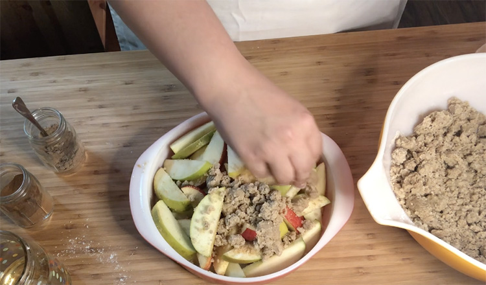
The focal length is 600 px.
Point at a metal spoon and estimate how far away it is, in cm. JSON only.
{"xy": [27, 114], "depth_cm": 66.1}
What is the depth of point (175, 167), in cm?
66.8
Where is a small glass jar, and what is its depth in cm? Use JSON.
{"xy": [56, 142], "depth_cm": 68.3}
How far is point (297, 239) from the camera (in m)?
0.625
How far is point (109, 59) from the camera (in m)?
0.799
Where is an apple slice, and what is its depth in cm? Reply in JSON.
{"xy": [207, 221], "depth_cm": 62.0}
